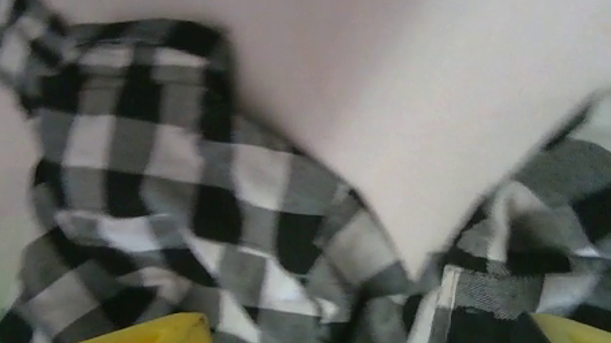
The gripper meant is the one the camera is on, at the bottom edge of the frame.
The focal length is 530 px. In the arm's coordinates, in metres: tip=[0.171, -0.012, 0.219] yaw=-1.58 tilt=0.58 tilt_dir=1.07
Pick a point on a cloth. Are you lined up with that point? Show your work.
Cloth: at (175, 206)
Spot straight below the gripper: (547, 167)
Offset right in the picture ≈ -0.261 m
Offset up in the picture ≈ -0.064 m
Picture right, in the arm's axes = (cos(yaw), sin(yaw)) = (cos(-1.58), sin(-1.58)) = (-0.009, -1.000)
Picture up, in the arm's axes = (-sin(yaw), cos(yaw)) = (1.000, -0.009)
Move = offset right × picture right + offset up × picture up = -0.261 × (-0.009, -1.000) + (-0.064) × (1.000, -0.009) = (-0.062, 0.262) m
Target = tip + move = (0.171, -0.012) + (-0.062, 0.262) = (0.109, 0.250) m
Length of the move = √((-0.062)² + 0.262²) = 0.269 m
Lined up (within 0.02 m)? 0.269 ≥ 0.02, so no
